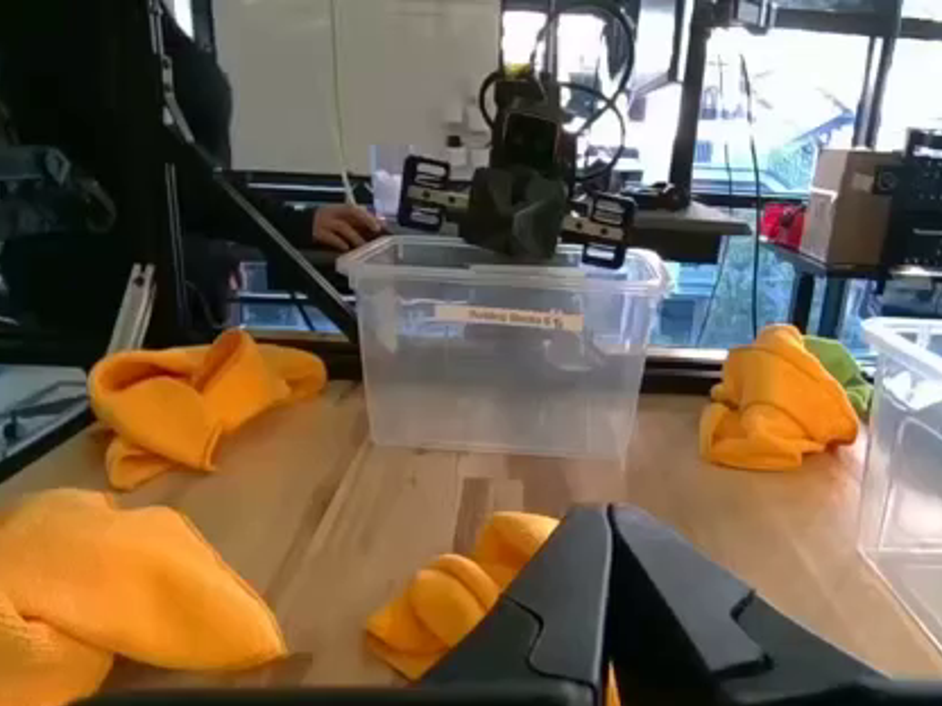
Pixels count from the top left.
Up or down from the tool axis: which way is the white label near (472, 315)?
down
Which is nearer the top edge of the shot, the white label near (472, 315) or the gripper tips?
the white label near (472, 315)
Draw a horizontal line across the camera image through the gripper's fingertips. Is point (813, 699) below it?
yes
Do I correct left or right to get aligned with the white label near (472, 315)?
left
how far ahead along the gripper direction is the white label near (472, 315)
43.6 centimetres
